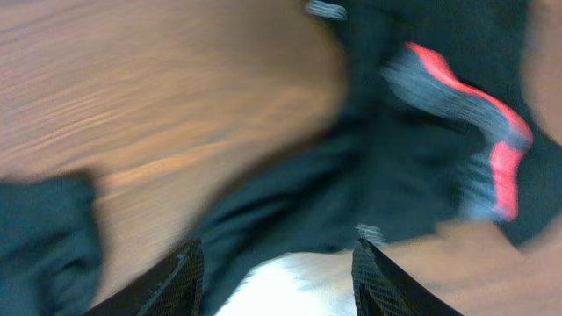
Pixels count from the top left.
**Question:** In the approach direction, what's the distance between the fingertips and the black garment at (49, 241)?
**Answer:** ~0.155 meters

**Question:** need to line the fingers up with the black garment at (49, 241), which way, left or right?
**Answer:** left

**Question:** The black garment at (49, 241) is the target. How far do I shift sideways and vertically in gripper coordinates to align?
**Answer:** 0.237 meters to the left, 0.130 meters down

